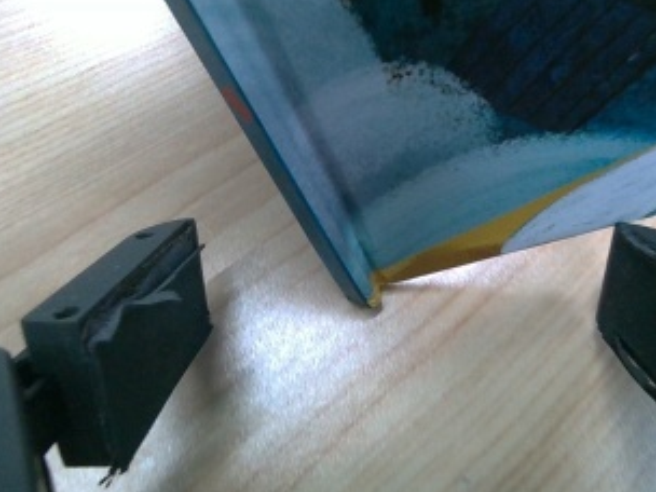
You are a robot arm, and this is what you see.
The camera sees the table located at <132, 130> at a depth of one hundred twenty-seven millimetres.
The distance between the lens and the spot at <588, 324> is ninety-eight millimetres.
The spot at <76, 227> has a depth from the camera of one hundred fifteen millimetres.
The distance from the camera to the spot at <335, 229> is eighty-four millimetres.
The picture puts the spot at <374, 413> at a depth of ninety-three millimetres.
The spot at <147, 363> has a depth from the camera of seventy-five millimetres.
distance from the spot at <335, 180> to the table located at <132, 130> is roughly seventy-three millimetres
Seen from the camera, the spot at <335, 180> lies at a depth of seventy-nine millimetres.
